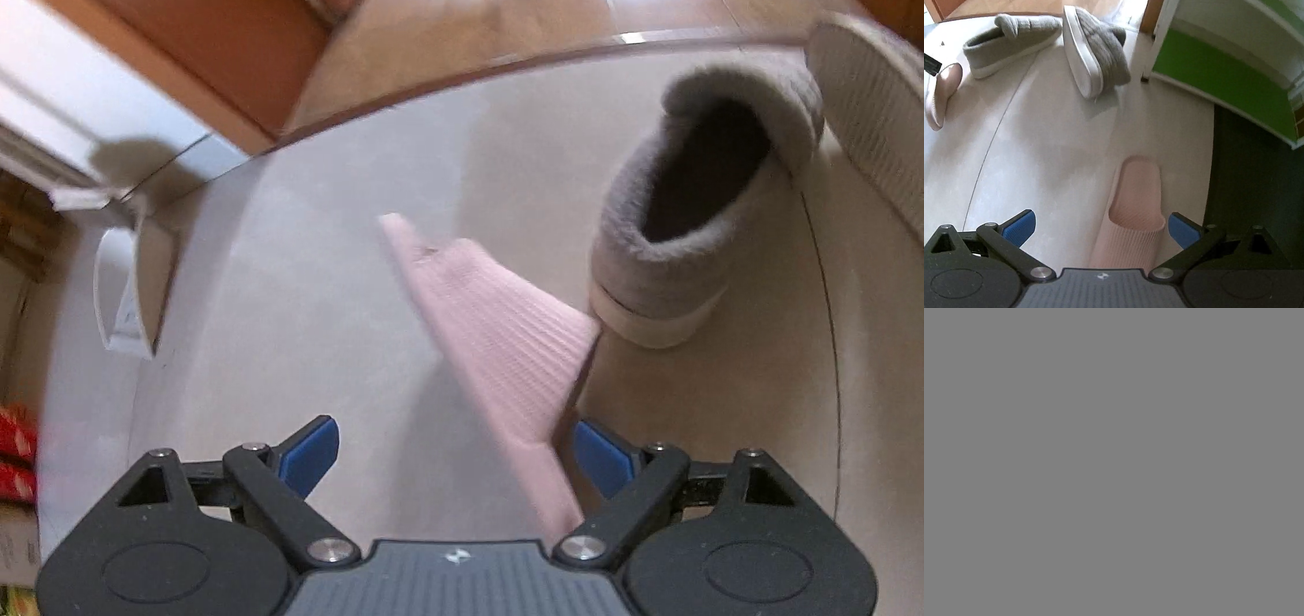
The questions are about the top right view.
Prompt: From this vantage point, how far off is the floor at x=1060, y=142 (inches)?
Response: Roughly 14.4 inches.

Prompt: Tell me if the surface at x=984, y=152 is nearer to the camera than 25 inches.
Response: yes

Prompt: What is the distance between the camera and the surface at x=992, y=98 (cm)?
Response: Roughly 37.8 centimeters from the viewpoint.

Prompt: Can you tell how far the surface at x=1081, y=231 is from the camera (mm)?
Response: It's about 321 millimeters away.

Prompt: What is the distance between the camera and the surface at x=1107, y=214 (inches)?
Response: It's about 12.3 inches away.

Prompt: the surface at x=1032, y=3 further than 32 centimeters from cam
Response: yes

